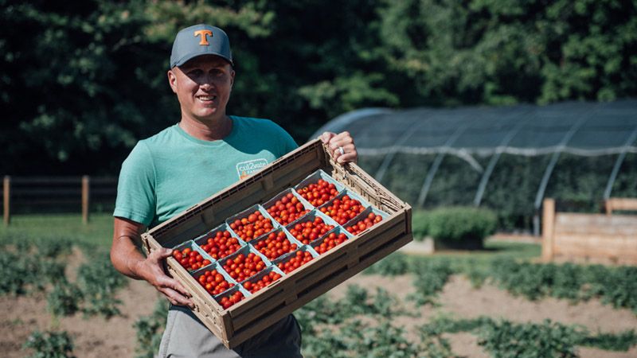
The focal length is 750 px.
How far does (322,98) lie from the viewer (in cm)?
3291

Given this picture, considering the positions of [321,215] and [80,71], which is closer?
[321,215]

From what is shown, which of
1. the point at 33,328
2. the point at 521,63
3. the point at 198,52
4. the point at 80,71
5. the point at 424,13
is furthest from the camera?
the point at 424,13

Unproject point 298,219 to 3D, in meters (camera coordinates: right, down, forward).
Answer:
(-0.09, 0.19, 3.47)

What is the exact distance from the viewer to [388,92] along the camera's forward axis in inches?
1428

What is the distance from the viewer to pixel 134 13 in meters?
25.9

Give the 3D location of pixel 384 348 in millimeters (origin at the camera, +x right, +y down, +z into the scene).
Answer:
(572, 1456, 6473)

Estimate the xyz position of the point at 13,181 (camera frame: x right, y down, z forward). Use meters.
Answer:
(-8.50, 0.08, 20.92)

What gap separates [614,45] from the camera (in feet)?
98.0

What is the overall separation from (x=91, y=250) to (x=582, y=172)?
481 inches

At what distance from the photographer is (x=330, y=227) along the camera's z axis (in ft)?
11.2

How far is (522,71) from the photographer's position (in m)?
34.4

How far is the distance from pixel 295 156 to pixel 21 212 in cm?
2016

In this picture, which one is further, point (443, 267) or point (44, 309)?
point (443, 267)

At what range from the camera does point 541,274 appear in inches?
396

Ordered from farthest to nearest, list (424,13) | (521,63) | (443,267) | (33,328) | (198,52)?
(424,13) → (521,63) → (443,267) → (33,328) → (198,52)

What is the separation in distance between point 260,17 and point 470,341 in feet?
81.5

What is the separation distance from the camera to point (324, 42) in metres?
35.6

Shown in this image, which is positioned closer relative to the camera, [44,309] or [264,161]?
[264,161]

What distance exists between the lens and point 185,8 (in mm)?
27531

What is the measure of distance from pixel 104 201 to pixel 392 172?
8.85 m

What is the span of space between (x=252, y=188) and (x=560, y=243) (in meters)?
11.0

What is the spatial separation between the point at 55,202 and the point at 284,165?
19946mm
